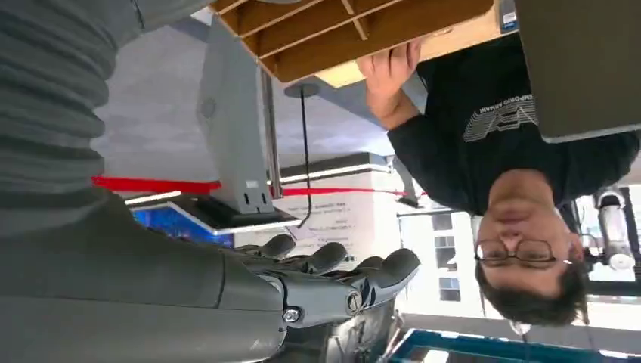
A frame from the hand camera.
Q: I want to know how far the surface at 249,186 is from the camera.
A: The surface at 249,186 sits 54.5in from the camera.
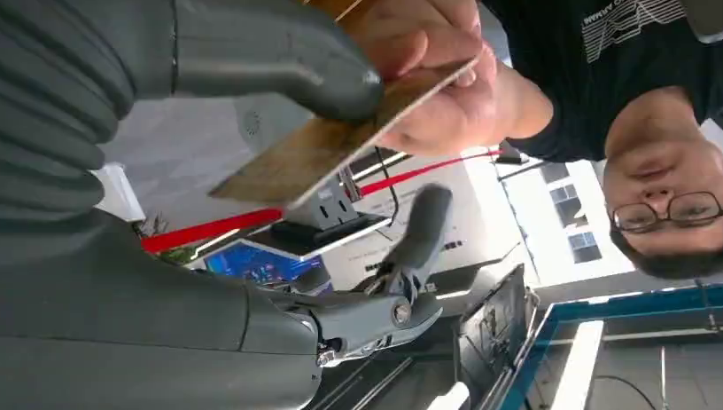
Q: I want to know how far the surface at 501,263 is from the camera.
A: The surface at 501,263 sits 218.9in from the camera.
